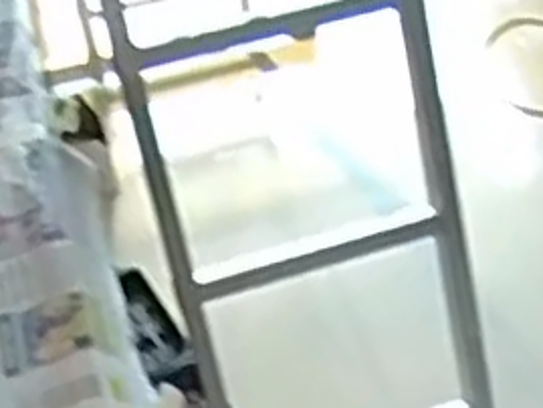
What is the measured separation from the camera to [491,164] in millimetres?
2080

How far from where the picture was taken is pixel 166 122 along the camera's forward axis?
2.549 m

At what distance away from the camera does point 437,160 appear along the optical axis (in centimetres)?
137.5

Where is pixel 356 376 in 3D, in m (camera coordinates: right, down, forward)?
(0.130, 0.266, 1.867)

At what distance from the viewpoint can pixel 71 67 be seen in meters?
2.383

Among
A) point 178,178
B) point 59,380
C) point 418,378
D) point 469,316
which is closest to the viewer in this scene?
point 59,380

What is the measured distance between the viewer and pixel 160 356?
6.157 feet

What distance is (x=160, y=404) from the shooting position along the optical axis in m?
0.895

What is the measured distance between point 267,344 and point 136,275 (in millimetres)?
238

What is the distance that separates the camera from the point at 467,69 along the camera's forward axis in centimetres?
233.7

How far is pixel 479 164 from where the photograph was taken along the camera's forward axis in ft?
6.730

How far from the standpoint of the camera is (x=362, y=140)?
256.4 cm

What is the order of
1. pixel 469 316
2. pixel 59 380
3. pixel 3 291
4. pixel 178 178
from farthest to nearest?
pixel 178 178 > pixel 469 316 > pixel 3 291 > pixel 59 380

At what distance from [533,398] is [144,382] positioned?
786 millimetres

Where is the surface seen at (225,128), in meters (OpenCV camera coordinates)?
(-0.096, -0.158, 2.546)

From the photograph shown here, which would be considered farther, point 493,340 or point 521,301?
point 521,301

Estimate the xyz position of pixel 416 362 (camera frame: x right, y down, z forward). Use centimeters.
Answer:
(21.8, 23.9, 181.7)

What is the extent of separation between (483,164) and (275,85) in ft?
1.958

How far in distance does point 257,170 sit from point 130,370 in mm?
1669

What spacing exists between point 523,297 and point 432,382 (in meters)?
0.242

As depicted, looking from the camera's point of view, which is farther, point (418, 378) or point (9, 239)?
point (418, 378)

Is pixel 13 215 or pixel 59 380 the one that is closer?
pixel 59 380

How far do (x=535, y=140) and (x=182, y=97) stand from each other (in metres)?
0.755
